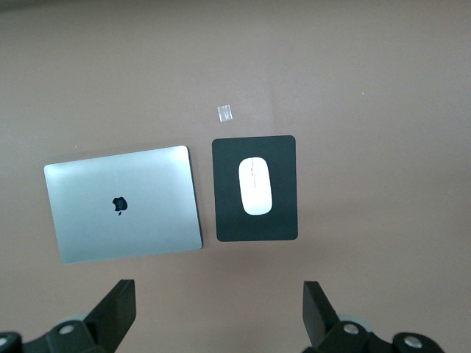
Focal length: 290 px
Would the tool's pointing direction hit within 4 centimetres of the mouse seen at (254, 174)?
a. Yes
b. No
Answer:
b
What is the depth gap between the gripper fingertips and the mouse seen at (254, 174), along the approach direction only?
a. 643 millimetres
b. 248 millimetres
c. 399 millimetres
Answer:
c
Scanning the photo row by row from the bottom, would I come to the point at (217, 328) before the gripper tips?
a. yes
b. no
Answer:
a
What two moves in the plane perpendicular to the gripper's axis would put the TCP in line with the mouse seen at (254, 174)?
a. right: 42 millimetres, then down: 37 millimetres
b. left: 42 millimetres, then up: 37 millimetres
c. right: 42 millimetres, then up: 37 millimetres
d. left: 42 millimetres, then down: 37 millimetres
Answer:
c
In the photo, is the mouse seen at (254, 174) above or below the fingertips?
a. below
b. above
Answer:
b
